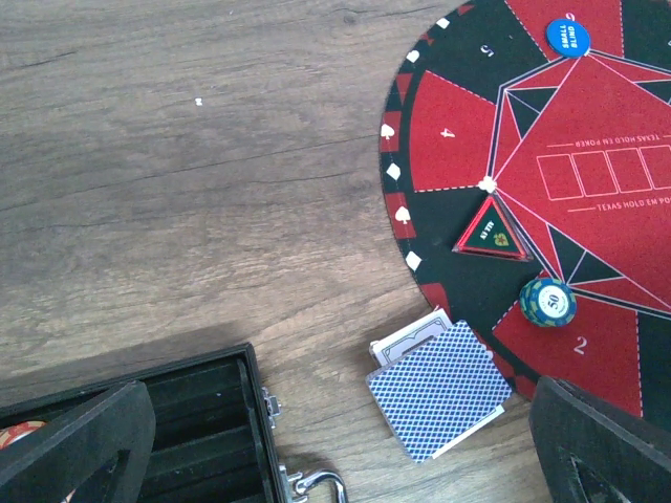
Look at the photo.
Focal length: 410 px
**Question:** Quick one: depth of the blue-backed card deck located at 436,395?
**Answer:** 28.4 cm

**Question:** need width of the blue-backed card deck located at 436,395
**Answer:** 8.6 cm

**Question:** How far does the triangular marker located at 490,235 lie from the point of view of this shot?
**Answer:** 35.8 cm

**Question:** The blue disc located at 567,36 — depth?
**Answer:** 43.6 cm

